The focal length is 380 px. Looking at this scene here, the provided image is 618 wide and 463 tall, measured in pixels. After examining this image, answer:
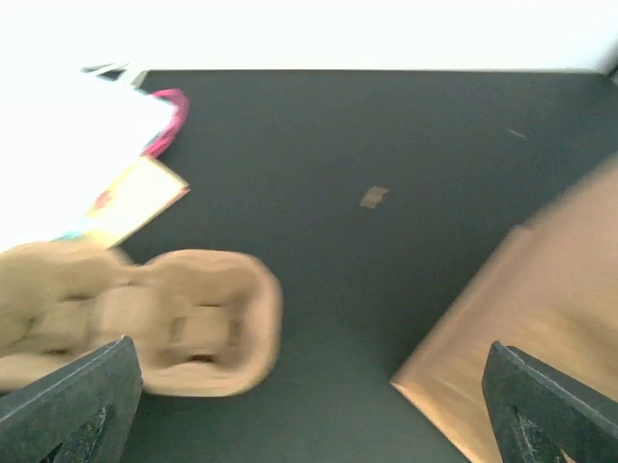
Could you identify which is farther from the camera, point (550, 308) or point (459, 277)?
point (459, 277)

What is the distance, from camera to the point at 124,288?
27.4 centimetres

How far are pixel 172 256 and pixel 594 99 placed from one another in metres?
0.76

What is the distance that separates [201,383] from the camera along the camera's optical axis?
24.9 centimetres

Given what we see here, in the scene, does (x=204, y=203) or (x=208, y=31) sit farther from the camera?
(x=208, y=31)

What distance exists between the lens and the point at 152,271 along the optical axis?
0.29 metres

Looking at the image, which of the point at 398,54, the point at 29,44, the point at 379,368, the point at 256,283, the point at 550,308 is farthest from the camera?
the point at 398,54

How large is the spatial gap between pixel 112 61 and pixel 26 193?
0.26 m

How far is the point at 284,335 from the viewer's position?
342 mm

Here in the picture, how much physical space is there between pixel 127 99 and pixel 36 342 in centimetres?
28.2

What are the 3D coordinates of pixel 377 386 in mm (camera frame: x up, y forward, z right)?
(-133, 329, 58)

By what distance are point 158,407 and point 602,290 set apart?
0.30m

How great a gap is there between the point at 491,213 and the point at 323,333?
27.1 centimetres

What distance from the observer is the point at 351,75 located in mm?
591

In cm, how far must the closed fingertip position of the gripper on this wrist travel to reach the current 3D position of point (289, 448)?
23.9

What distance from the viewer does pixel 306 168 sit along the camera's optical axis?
462 mm

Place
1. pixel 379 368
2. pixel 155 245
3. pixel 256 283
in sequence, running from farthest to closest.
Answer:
pixel 155 245, pixel 379 368, pixel 256 283

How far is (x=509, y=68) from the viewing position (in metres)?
0.68

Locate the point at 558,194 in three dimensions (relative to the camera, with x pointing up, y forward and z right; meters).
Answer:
(0.054, 0.508, 0.337)

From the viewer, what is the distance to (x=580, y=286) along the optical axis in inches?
6.44

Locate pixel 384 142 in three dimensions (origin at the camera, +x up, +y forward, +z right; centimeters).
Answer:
(12.4, 51.3, 10.1)

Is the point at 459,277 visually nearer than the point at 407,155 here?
Yes

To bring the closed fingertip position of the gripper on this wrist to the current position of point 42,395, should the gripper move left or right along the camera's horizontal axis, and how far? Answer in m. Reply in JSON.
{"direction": "left", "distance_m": 0.046}

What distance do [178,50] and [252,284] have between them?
0.39m

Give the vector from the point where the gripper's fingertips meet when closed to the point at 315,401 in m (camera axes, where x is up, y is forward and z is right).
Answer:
(-0.107, 0.219, 0.004)

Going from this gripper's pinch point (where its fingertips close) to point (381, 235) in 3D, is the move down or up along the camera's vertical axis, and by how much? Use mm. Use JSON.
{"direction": "up", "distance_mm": 31}

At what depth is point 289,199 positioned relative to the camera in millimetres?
431
